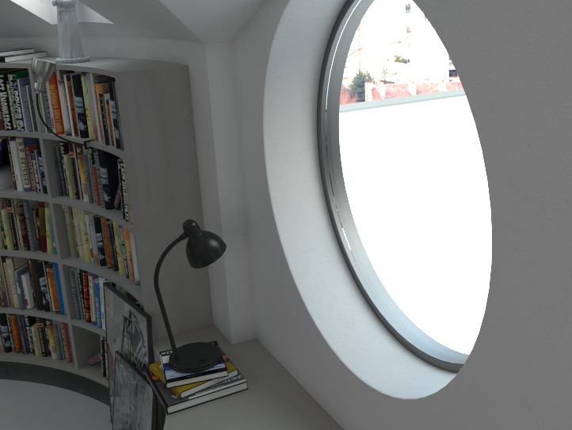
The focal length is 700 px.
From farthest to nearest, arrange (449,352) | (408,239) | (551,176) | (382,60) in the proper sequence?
(382,60) → (408,239) → (449,352) → (551,176)

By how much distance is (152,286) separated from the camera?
11.8 feet

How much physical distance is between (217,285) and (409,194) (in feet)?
56.4

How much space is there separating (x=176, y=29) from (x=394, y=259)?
1657 cm

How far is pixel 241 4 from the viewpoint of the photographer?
8.92ft

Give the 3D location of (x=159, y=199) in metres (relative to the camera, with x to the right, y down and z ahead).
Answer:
(-0.62, -0.08, 3.48)

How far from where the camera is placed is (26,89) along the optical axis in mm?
4022

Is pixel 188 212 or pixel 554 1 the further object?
pixel 188 212

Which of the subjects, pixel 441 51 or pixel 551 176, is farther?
pixel 441 51

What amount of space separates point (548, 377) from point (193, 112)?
2251mm

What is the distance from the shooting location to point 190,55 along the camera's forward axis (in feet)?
10.9

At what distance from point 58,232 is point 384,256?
1554 centimetres

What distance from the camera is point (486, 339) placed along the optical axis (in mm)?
1868

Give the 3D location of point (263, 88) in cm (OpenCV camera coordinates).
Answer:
(-9, -53, 293)

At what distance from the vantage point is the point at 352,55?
28533 millimetres

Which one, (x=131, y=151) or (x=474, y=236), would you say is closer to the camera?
(x=131, y=151)

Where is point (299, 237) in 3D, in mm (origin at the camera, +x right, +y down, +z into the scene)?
(58, 99, 3100)

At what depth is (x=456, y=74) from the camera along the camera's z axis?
1144 inches

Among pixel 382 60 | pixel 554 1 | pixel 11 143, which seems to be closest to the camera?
pixel 554 1

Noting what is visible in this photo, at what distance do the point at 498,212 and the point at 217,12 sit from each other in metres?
1.52

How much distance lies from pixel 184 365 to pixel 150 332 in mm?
500

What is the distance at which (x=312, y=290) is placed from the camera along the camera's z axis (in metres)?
3.00

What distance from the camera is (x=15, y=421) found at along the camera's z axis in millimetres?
4313
